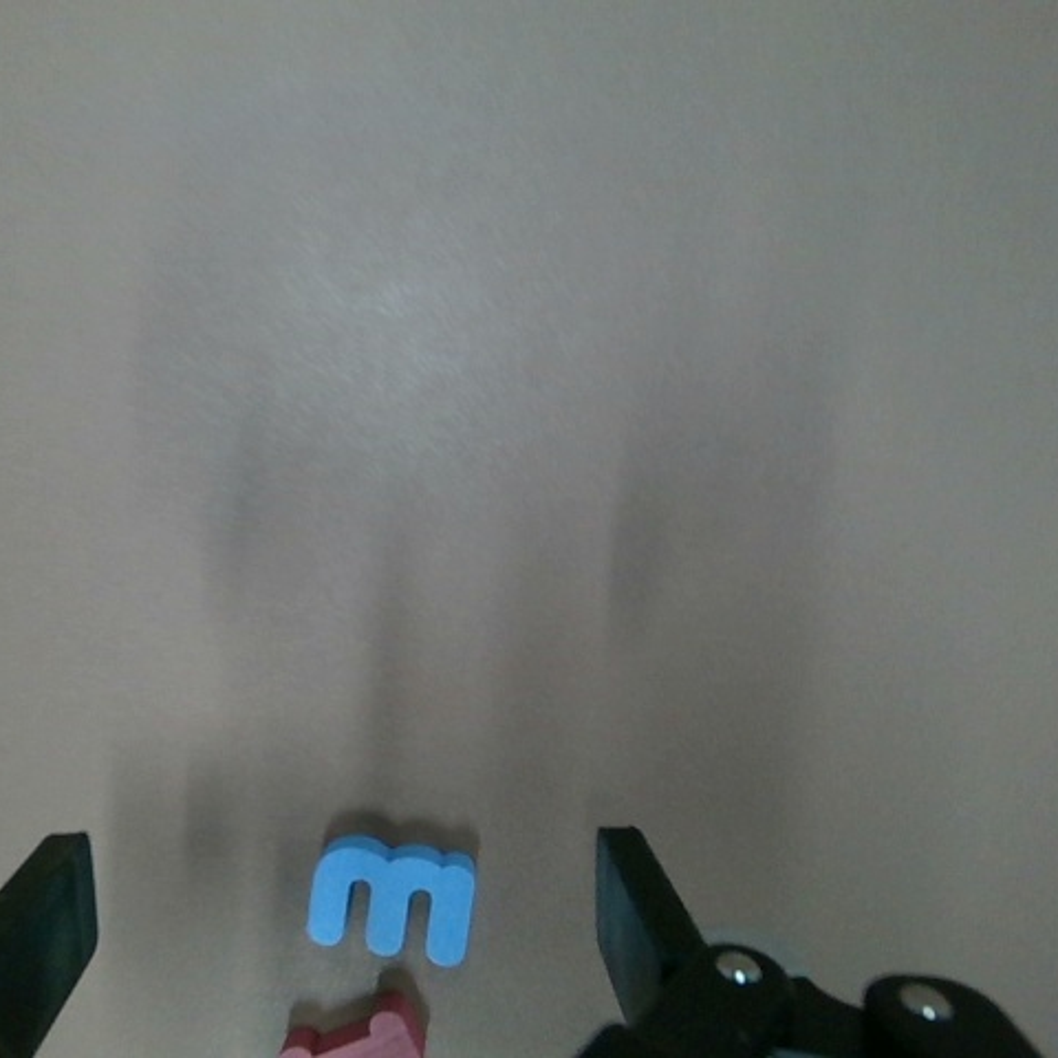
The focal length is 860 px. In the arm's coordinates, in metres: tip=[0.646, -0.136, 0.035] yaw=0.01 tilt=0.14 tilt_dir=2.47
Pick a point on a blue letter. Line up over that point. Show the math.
Blue letter: at (395, 871)
Spot straight below the gripper: (373, 781)
Gap right in the picture: about 0.006 m
Gap up in the picture: about -0.018 m
Picture right, in the arm's axes = (cos(yaw), sin(yaw)) = (cos(0.01), sin(0.01)) = (1.000, 0.010)
Picture up, in the arm's axes = (-sin(yaw), cos(yaw)) = (-0.010, 1.000)
Move = gap right * picture right + gap up * picture up = 0.006 * (1.000, 0.010) + (-0.018) * (-0.010, 1.000) = (0.006, -0.018) m
Goal = tip + move = (0.646, -0.136) + (0.006, -0.018) = (0.652, -0.154) m
Length of the move = sqrt(0.006^2 + (-0.018)^2) = 0.019 m
Lined up to begin with (within 0.02 m)? 0.019 < 0.02, so yes
